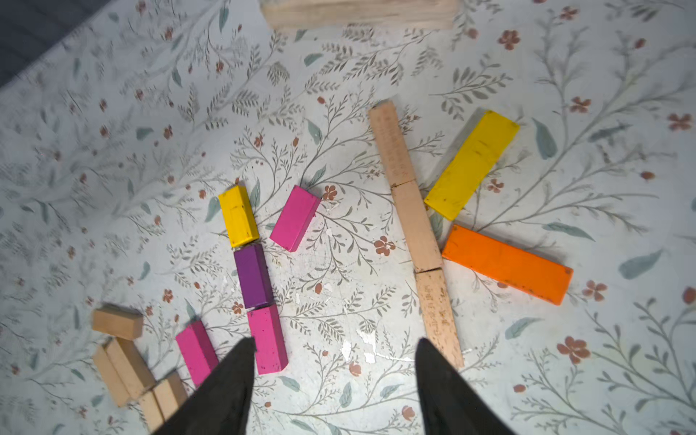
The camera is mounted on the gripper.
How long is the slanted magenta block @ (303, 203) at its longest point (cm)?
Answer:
6.0 centimeters
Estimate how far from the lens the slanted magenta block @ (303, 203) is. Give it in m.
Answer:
0.253 meters
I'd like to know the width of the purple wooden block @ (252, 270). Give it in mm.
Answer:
32 millimeters
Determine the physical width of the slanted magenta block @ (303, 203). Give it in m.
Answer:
0.032 meters
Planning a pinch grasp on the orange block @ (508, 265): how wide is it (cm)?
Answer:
2.8 centimeters
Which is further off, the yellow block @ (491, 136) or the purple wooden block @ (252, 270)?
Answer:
the purple wooden block
